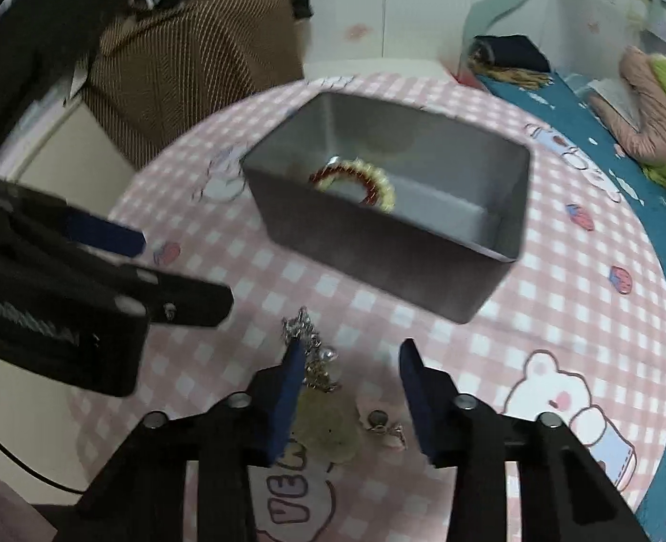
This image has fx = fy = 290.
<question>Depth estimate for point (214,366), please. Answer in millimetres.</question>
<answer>156 millimetres or so.</answer>
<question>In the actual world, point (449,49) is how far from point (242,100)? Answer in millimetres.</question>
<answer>Looks like 1059 millimetres.</answer>
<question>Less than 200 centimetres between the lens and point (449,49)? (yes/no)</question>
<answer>yes</answer>
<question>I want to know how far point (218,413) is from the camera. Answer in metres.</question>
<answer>It's about 0.071 metres away.</answer>
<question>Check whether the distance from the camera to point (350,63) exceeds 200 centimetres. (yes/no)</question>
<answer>no</answer>
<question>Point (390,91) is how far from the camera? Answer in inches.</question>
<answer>Maybe 11.6 inches.</answer>
